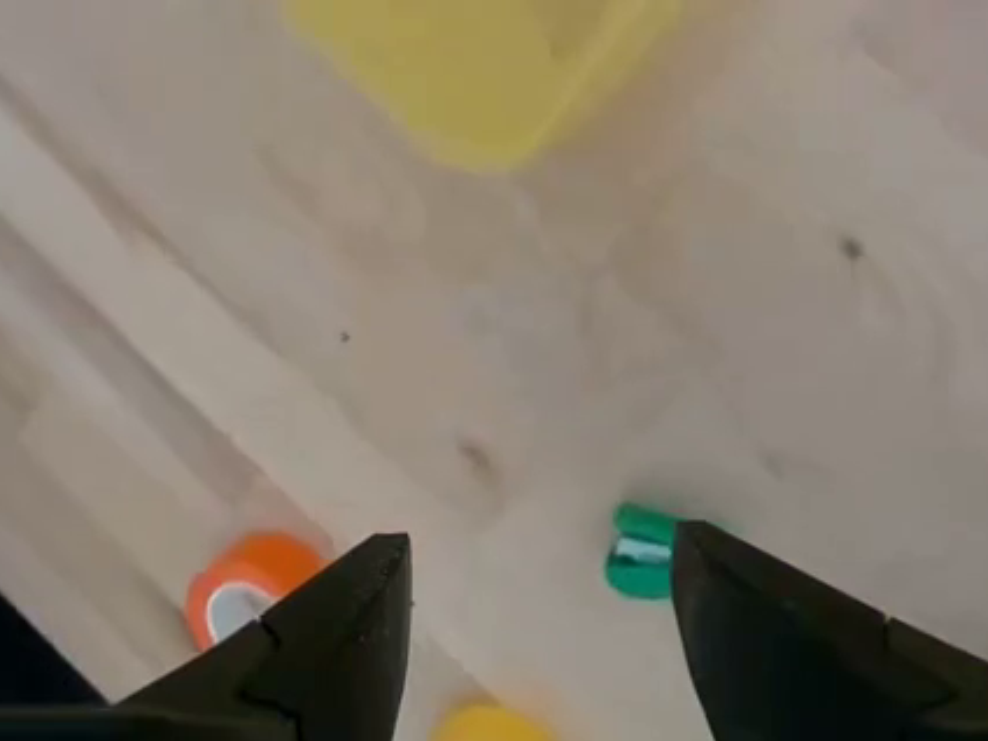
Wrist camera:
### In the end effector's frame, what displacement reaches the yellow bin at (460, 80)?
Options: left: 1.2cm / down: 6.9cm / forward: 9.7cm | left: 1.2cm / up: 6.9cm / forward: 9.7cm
left: 1.2cm / up: 6.9cm / forward: 9.7cm

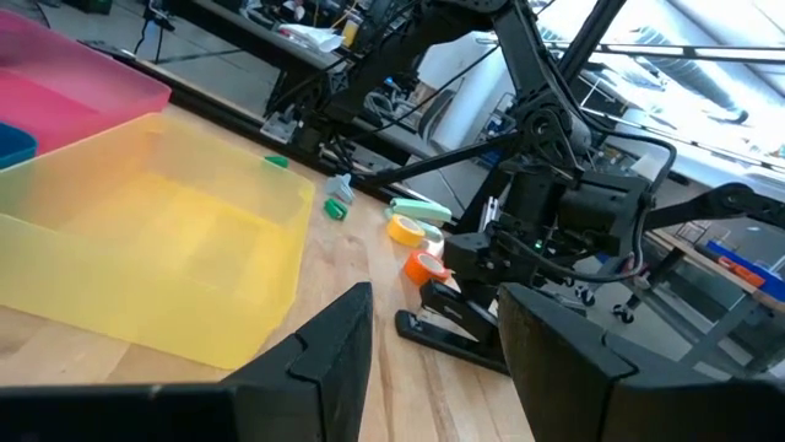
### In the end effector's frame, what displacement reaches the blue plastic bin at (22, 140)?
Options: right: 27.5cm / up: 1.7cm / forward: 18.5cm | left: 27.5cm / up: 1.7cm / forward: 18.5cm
left: 27.5cm / up: 1.7cm / forward: 18.5cm

